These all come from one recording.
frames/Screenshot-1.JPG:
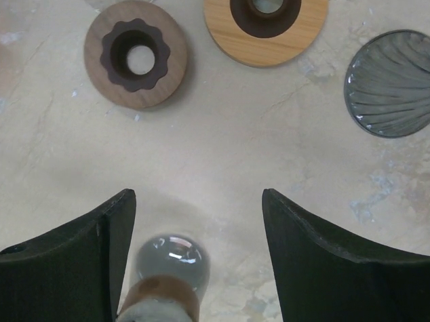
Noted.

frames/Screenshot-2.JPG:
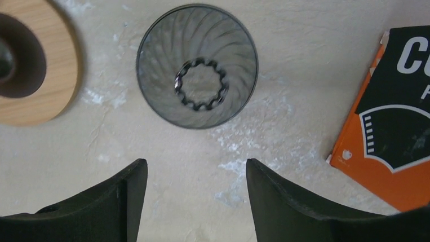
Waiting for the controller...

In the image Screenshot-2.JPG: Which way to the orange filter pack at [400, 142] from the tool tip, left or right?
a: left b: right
b: right
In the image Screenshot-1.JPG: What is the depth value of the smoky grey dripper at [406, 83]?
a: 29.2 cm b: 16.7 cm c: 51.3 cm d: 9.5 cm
a: 29.2 cm
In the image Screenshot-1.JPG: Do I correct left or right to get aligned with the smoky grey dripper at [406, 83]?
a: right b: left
a: right
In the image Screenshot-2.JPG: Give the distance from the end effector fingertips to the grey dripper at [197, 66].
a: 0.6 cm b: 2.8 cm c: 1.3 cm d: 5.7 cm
d: 5.7 cm
